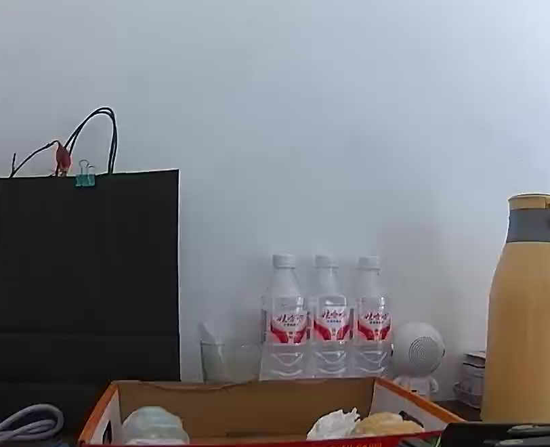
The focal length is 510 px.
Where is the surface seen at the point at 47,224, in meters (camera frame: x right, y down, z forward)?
(-0.278, -0.006, 0.582)

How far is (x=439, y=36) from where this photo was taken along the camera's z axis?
0.83m

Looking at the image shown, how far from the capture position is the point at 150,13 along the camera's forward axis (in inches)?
29.15

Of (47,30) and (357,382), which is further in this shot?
(47,30)

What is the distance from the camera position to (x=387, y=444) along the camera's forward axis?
374 mm

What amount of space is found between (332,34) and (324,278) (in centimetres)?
39.8

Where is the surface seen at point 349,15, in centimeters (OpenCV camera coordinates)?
(12.8, -35.3, 80.0)

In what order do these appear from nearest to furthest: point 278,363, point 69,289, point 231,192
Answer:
point 69,289, point 278,363, point 231,192

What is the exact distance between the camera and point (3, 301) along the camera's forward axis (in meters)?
0.56

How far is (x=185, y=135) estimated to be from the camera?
0.73 meters

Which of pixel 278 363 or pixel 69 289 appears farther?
pixel 278 363

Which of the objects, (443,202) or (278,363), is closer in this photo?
(278,363)

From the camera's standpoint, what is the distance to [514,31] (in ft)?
2.83

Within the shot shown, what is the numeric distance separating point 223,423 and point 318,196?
0.36 meters

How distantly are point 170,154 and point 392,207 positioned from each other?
1.131 ft

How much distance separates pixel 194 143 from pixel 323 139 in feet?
0.63

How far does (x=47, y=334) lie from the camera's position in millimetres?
562

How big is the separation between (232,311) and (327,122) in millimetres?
321

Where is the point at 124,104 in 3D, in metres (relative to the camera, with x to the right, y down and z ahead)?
(-0.217, -0.183, 0.719)

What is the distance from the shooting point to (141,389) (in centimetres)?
55.3

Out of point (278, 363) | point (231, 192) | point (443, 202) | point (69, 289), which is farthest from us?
point (443, 202)

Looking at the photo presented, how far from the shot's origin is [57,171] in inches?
24.62

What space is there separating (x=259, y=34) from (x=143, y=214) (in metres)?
0.36
